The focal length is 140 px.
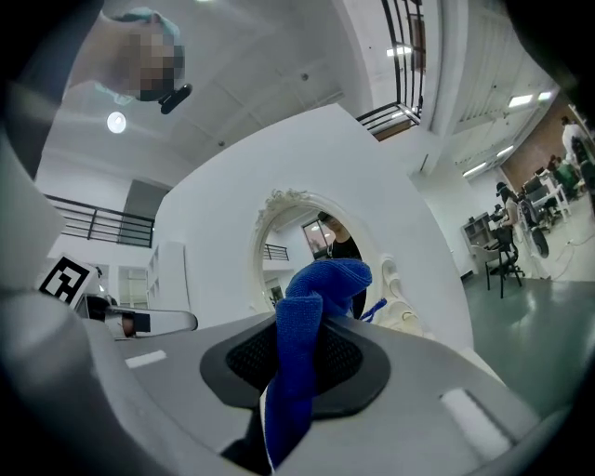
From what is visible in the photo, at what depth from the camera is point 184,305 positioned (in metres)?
0.991

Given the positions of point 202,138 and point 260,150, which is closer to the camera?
point 260,150

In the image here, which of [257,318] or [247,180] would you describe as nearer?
[257,318]

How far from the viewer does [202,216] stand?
108.5 cm

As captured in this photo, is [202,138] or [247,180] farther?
[202,138]

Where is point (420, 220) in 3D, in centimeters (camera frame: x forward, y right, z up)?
(36.9, 40.6, 7.1)

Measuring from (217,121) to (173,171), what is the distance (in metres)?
1.807

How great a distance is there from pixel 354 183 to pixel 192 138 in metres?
4.723

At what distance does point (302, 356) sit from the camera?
0.080 metres

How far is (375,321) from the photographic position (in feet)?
1.180

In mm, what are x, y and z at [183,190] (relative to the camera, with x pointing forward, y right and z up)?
(1506, -1489, 693)

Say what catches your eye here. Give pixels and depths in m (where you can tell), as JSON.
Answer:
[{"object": "mirror", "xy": [311, 236]}, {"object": "cloth", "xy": [311, 325], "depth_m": 0.080}]

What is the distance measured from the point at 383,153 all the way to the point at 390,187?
16.3cm

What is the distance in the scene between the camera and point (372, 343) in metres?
0.055

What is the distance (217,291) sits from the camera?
84.5 centimetres

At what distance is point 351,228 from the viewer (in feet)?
1.458

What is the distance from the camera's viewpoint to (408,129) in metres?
1.600

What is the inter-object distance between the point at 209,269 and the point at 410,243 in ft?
3.751
